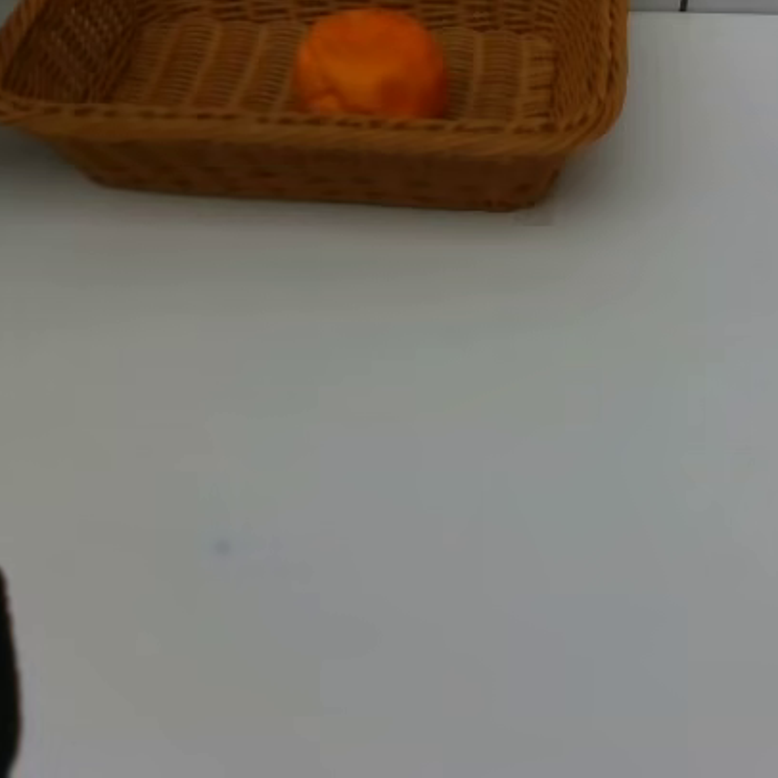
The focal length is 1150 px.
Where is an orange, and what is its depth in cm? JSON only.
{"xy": [368, 60], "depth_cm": 53.3}
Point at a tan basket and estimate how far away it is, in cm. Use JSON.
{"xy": [142, 58], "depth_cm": 63.6}
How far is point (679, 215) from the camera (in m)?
0.558
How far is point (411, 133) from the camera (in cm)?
49.9
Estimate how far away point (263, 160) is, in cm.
53.2
